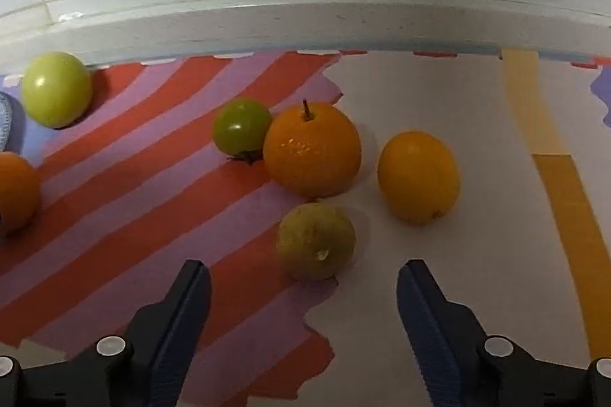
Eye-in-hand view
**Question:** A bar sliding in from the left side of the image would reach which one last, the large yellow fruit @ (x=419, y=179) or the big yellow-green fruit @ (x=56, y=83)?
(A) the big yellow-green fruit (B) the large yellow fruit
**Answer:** (B) the large yellow fruit

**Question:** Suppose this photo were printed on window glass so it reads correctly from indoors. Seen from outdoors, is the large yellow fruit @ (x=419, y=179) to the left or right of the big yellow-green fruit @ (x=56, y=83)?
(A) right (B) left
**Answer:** (B) left

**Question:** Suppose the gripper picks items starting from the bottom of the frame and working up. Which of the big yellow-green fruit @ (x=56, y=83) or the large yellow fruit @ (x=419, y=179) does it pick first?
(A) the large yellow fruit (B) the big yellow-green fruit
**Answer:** (A) the large yellow fruit

